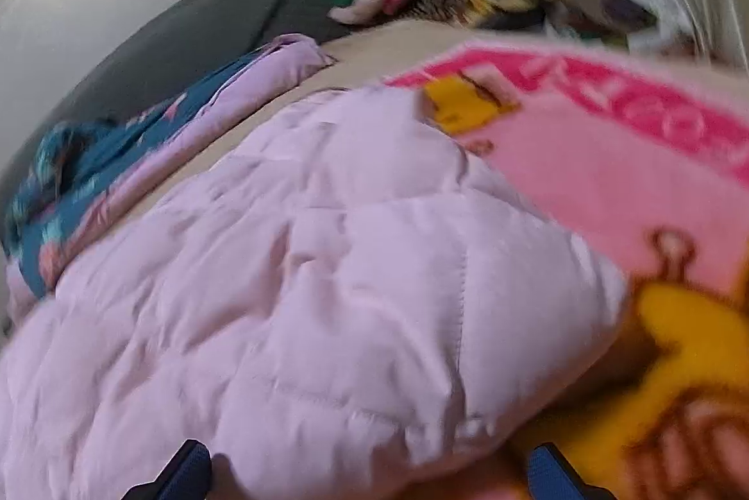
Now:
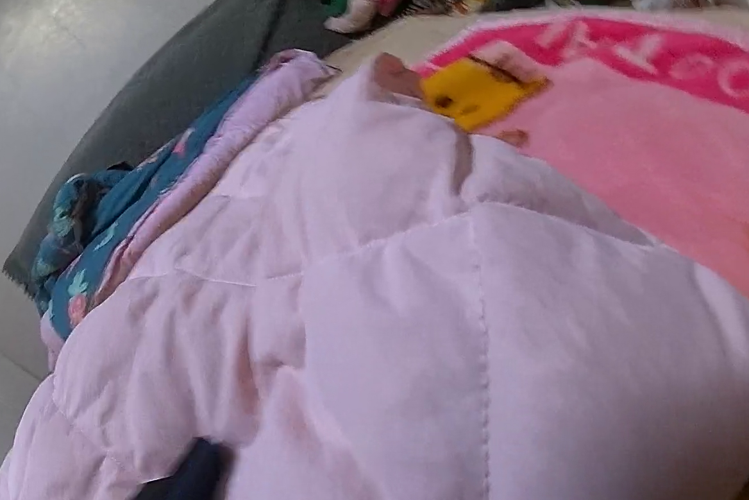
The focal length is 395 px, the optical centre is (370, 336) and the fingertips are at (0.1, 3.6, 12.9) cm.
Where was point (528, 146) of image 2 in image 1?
[493, 154]
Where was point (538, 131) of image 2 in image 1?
[504, 144]
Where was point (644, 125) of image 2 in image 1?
[588, 152]
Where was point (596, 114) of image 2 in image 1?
[552, 137]
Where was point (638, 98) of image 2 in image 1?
[590, 130]
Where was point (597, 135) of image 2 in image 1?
[549, 154]
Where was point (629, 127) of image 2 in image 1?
[576, 151]
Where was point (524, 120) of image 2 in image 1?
[494, 134]
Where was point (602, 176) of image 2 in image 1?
[544, 185]
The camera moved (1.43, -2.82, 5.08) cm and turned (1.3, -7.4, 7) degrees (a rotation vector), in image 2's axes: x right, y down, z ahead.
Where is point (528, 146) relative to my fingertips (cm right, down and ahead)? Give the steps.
In image 1: (493, 154)
Lens distortion: too large to triangulate
Depth by eye: about 18.7 cm
Right of the camera: about 8.7 cm
Down from the camera: about -10.5 cm
Offset = (right, down, depth) - fingertips = (8.7, -10.5, 18.7) - (0.1, 3.6, 12.9) = (8.6, -14.1, 5.8) cm
If I closed now, would that point be between the fingertips? no
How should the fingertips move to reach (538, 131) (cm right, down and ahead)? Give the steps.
In image 1: (504, 144)
Lens distortion: too large to triangulate
Depth by eye: about 18.9 cm
Right of the camera: about 9.7 cm
Down from the camera: about -11.8 cm
Offset = (right, down, depth) - fingertips = (9.7, -11.8, 18.9) - (0.1, 3.6, 12.9) = (9.6, -15.4, 6.0) cm
If I closed now, would that point be between the fingertips? no
